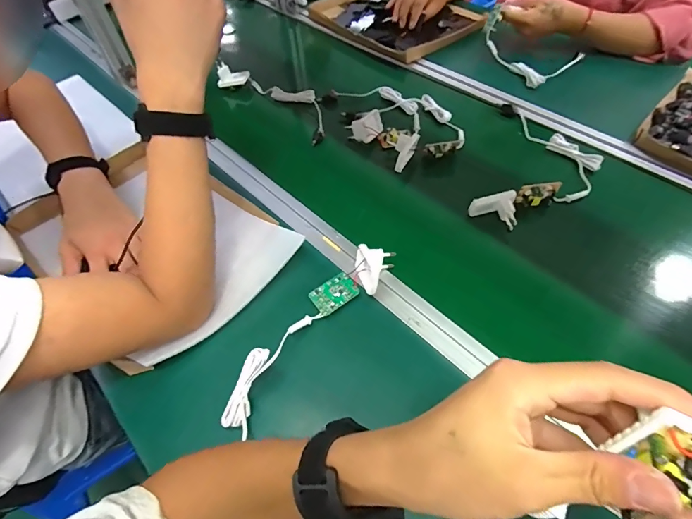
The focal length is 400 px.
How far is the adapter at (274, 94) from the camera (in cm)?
74.4
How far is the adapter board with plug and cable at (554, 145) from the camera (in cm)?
58.9
